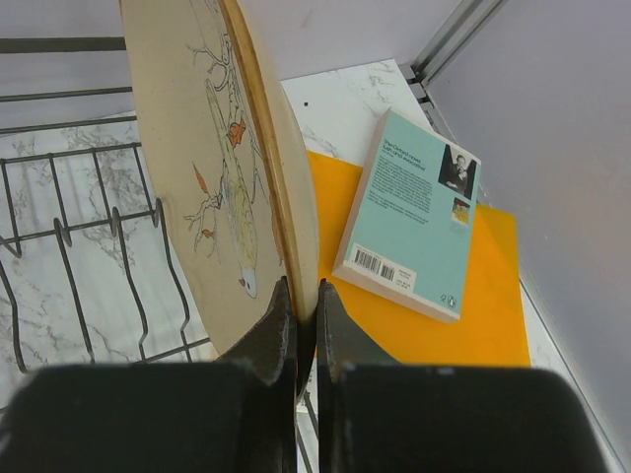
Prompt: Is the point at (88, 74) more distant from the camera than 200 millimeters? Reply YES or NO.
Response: YES.

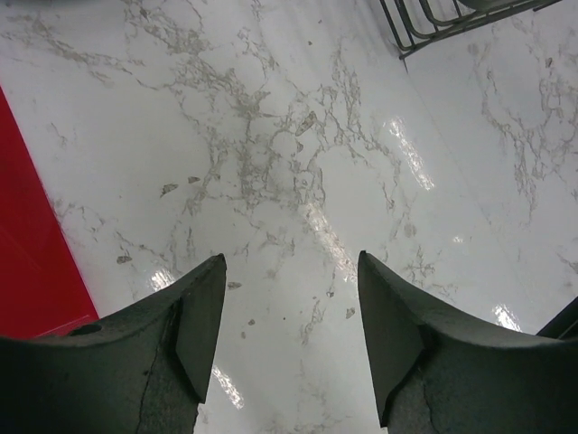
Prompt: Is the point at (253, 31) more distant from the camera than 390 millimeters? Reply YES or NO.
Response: NO.

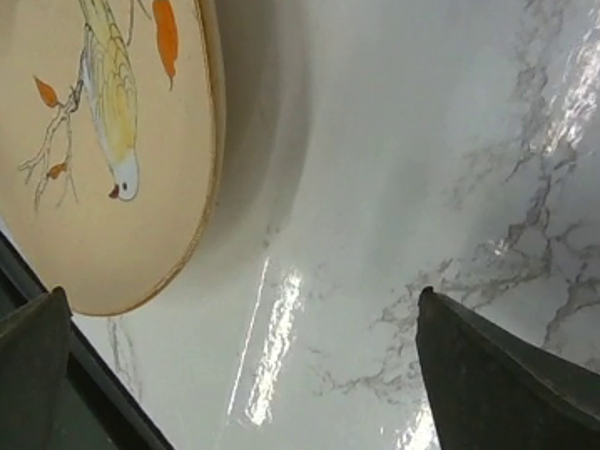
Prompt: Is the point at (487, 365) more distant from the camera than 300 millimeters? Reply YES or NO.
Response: NO.

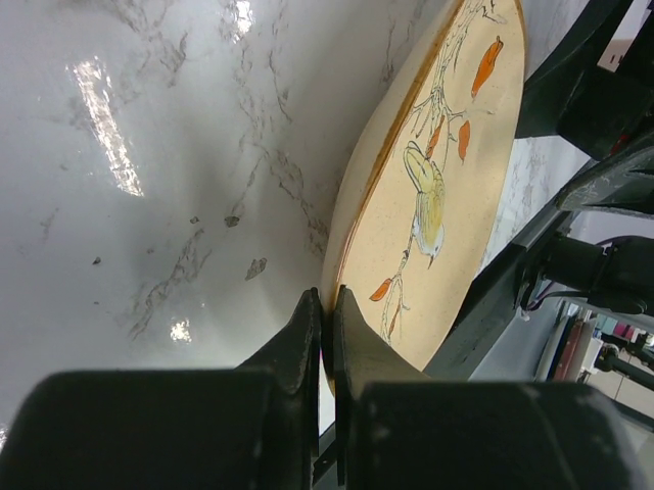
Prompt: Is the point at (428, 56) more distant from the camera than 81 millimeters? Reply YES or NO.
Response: YES.

